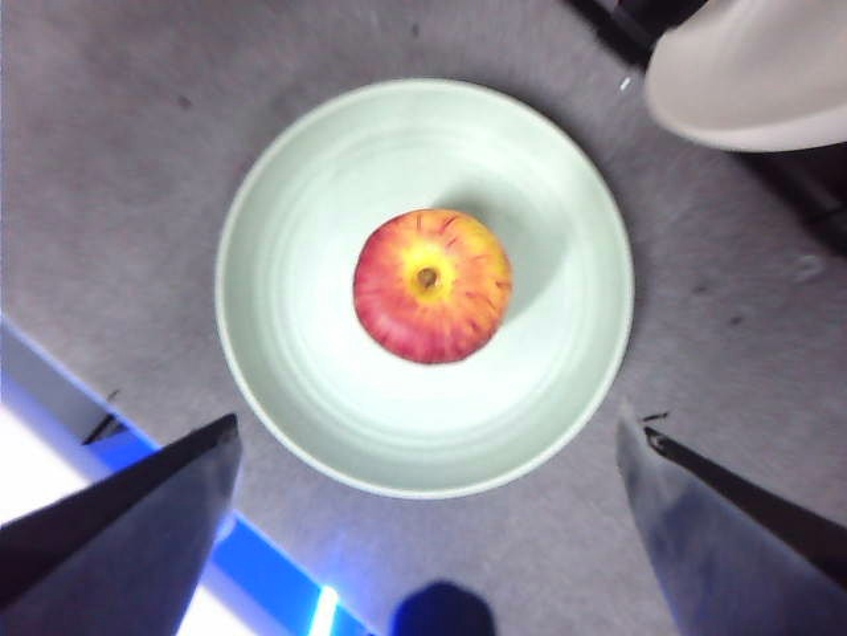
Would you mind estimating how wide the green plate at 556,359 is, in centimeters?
Around 20.0 cm across.
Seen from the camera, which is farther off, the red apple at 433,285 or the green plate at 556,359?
The green plate is more distant.
